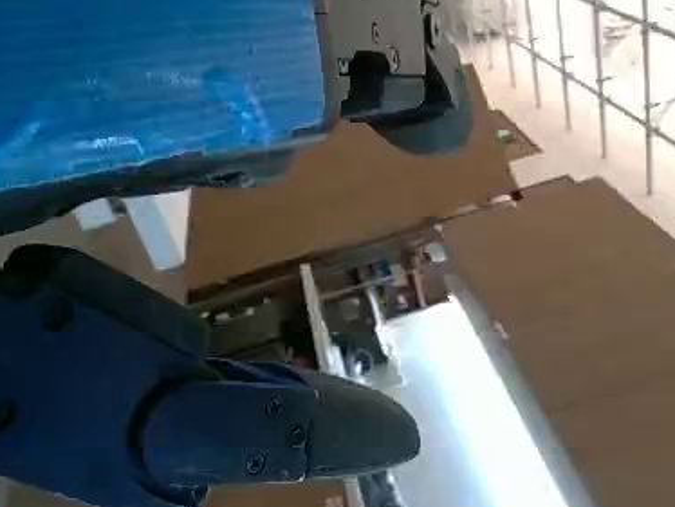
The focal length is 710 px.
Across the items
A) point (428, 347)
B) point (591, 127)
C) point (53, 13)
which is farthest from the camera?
point (591, 127)

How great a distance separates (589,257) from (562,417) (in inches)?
37.42

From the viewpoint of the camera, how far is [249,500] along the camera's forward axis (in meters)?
2.368

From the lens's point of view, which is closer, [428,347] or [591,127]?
[428,347]

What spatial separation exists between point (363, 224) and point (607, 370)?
2.075 metres

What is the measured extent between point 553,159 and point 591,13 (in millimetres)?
1012

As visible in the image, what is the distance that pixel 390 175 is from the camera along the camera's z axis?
436.1 cm

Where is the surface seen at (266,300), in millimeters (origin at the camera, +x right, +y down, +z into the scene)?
(-365, 243, 3643)

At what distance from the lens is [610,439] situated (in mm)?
2233

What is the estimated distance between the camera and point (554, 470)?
90.67 inches

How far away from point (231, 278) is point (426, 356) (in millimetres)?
1388

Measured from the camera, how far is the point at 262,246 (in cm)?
427.6

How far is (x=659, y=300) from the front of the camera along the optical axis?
2.714 m

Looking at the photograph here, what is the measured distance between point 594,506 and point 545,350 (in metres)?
0.721

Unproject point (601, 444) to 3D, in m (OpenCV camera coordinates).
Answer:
(0.845, 0.611, 2.229)

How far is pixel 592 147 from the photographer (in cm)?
462.0

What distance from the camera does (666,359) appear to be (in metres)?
2.444

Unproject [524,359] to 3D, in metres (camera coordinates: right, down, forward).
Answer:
(0.706, 0.404, 2.661)

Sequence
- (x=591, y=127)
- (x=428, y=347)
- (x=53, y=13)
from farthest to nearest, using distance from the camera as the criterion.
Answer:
(x=591, y=127)
(x=428, y=347)
(x=53, y=13)

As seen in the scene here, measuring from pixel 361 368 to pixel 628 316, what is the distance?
133.0 centimetres

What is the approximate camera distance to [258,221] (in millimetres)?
4298

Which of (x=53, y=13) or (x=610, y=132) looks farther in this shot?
(x=610, y=132)
